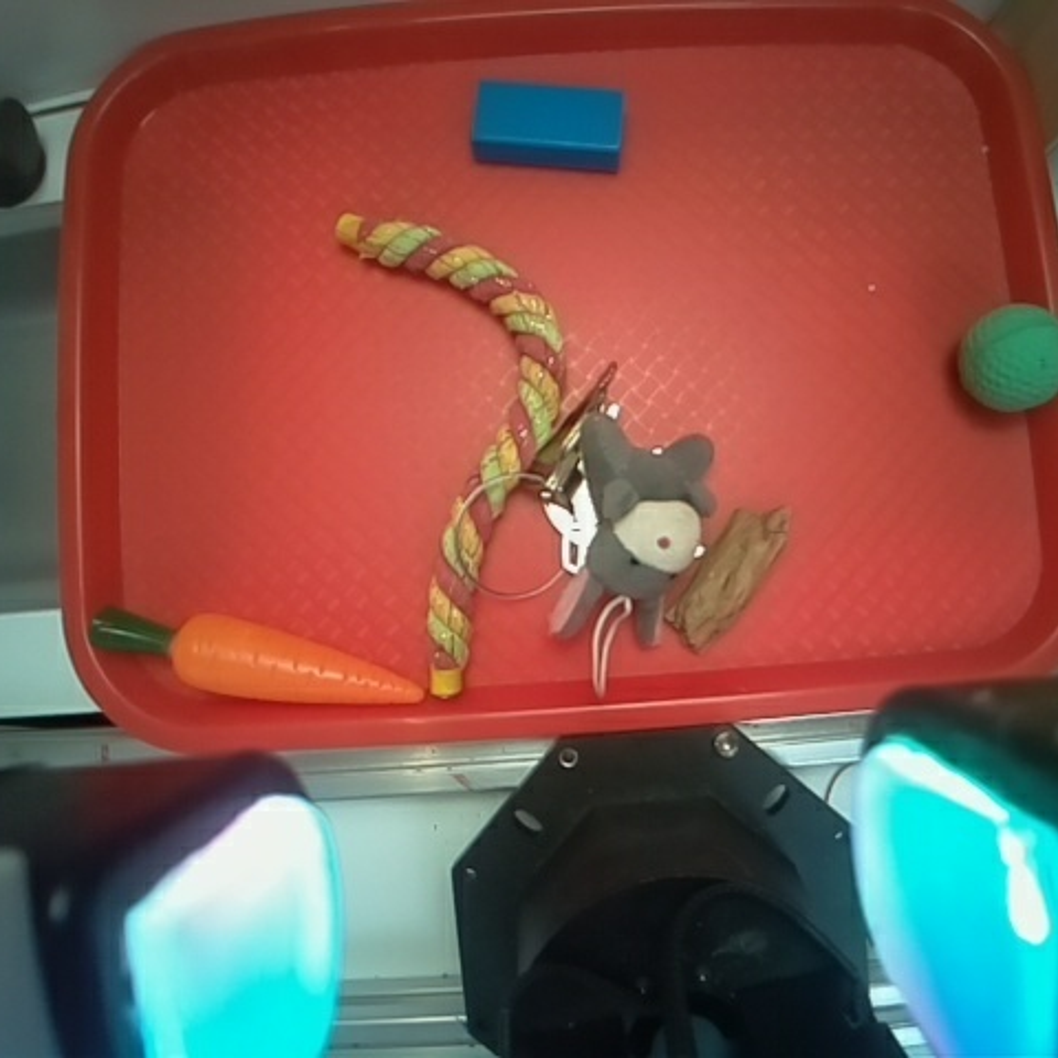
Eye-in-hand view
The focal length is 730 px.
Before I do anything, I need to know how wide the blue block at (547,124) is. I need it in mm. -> 36 mm.
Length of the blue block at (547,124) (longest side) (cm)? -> 6.4 cm.
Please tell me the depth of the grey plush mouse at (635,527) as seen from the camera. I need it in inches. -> 10.8 in.
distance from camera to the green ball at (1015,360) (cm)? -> 28.3 cm.
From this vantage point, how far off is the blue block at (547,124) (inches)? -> 11.9 in.
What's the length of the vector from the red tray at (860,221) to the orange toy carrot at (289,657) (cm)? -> 30.2 cm.
